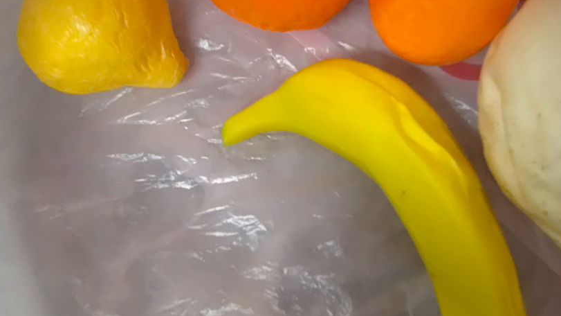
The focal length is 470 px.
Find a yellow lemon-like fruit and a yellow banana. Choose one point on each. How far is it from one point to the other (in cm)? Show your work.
Yellow lemon-like fruit: at (97, 39), depth: about 16.2 cm
Yellow banana: at (342, 103), depth: about 15.1 cm
Gap across the image: about 8.7 cm
Depth gap = 16.2 - 15.1 = 1.1 cm
Distance = sqrt(gap across the image^2 + depth gap^2) = sqrt(8.7^2 + 1.1^2) = 8.8 cm
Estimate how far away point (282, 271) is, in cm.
17.9
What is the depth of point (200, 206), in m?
0.189
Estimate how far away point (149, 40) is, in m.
0.173
